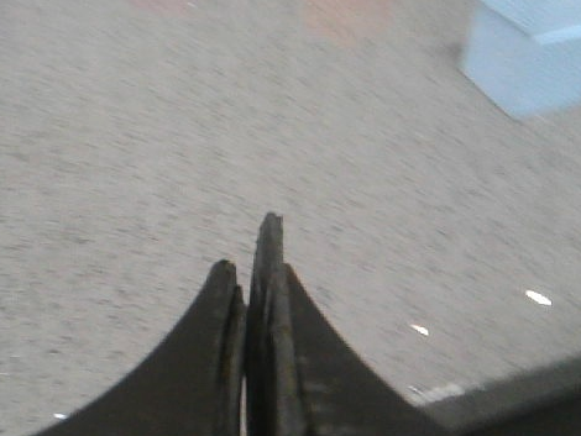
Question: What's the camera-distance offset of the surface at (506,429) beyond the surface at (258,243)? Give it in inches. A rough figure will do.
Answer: 5 in

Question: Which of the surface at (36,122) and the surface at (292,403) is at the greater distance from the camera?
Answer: the surface at (36,122)

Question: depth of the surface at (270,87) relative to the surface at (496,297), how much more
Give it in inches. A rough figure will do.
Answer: 4 in

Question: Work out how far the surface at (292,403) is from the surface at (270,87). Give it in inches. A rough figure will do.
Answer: 14 in

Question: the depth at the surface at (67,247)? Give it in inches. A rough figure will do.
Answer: 12 in

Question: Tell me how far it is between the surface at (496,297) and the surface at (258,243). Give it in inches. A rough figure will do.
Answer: 8 in

